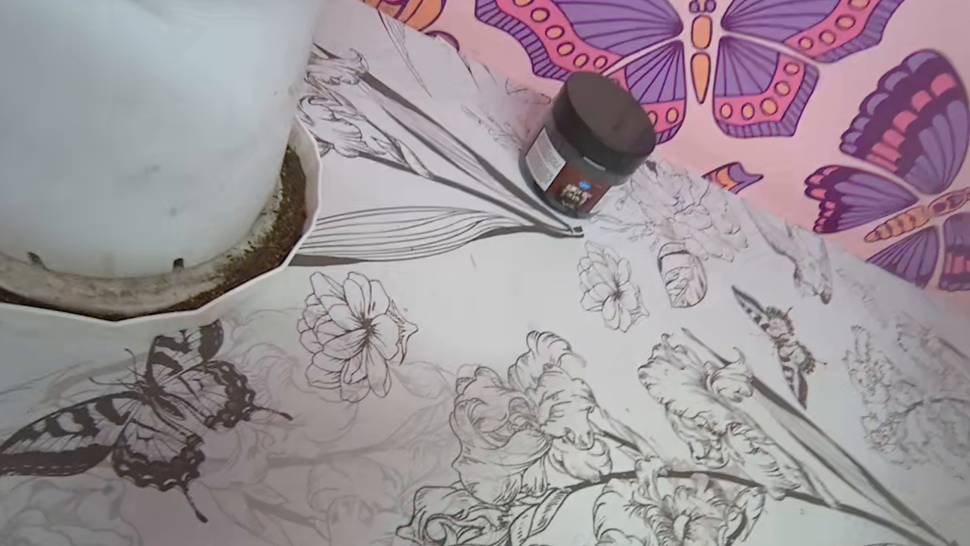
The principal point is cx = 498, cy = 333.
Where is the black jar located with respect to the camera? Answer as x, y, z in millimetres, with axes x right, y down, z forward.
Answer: (62, -104, 309)
